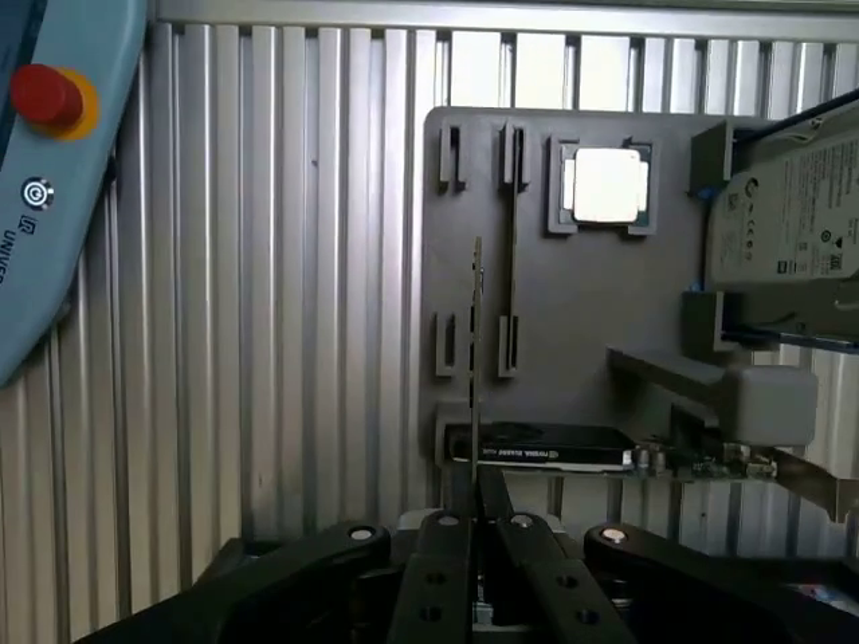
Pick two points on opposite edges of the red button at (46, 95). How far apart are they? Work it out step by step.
Physical span ≈ 2.8 cm
Opposite edges: (46, 66), (46, 125)
Span in pixels = 125 - 66 = 59 px
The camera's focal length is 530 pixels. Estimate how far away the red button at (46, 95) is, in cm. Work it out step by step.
Distance from the camera = focal length × physical span / span in pixels = 530 × 2.8 / 59 = 25.2 cm
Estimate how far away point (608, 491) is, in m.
0.343
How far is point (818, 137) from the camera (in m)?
0.232
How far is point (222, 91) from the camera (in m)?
0.320
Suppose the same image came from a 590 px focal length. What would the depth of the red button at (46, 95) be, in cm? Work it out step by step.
Distance from the camera = focal length × physical span / span in pixels = 590 × 2.8 / 59 = 28.0 cm
